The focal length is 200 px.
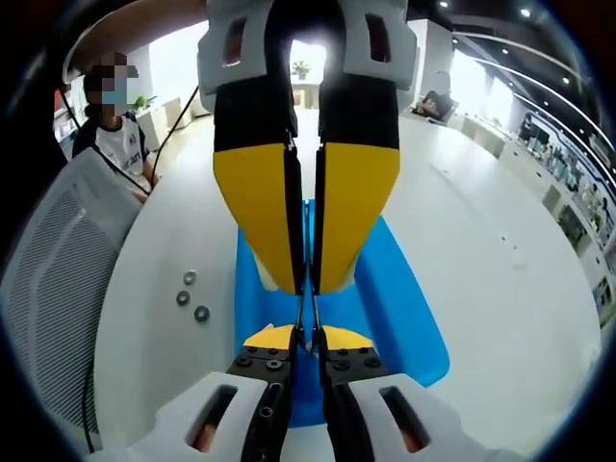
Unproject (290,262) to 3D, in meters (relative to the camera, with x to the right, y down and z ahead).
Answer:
(-0.006, 0.008, 0.061)

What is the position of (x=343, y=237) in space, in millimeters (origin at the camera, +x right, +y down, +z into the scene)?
(9, 0, 58)

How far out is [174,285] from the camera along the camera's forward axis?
0.558 ft

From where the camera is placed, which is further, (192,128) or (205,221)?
(192,128)

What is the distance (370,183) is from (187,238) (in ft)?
0.76

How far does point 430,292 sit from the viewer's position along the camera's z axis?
17.5 cm

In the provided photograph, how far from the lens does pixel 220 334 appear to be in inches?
5.66

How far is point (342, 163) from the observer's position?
0.05m

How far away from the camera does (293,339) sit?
0.291 ft

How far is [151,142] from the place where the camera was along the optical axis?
2.15m

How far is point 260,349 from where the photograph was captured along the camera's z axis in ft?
0.25

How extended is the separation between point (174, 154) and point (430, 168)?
284.5cm

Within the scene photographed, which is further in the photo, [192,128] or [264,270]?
[192,128]

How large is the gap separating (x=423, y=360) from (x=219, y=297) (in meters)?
0.17

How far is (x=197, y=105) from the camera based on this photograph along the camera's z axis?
313.8 centimetres

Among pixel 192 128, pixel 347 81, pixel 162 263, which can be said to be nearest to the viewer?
pixel 347 81

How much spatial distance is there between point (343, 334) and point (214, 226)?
0.20 m
